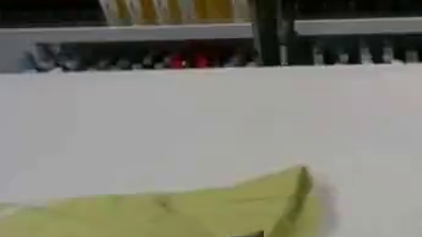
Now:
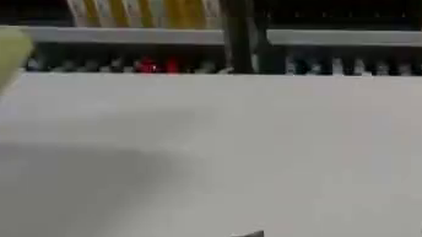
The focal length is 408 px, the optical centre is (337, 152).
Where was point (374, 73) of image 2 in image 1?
[403, 60]
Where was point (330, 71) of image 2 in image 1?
[359, 60]
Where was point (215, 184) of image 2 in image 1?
[258, 178]
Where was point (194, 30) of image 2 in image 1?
[222, 24]
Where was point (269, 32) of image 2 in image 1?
[296, 23]
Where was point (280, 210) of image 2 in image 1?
[326, 203]
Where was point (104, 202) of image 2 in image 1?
[151, 198]
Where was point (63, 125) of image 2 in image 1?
[105, 123]
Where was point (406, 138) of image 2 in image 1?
out of view
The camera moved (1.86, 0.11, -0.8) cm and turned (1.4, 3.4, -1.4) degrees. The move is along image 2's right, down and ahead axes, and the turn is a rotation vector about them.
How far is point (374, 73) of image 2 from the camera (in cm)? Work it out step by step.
Same point in image 1: (403, 60)
Lens distortion: small
With the camera's turn undone = (403, 60) rotated by (-1.4, -3.4, 1.4) degrees = (380, 72)
Shift in x = 380 - 374 = 6 px, too small to triangulate
Estimated depth ≈ 125.7 cm
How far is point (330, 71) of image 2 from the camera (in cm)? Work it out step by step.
Same point in image 1: (359, 60)
Lens distortion: small
With the camera's turn undone = (359, 60) rotated by (-1.4, -3.4, 1.4) degrees = (337, 71)
Shift in x = 337 - 330 = 7 px, too small to triangulate
Estimated depth ≈ 126.1 cm
